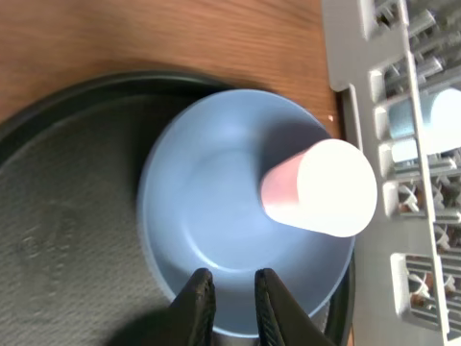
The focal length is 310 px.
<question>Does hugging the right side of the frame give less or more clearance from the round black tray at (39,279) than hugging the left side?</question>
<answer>more</answer>
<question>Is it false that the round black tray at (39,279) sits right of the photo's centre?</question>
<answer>yes</answer>
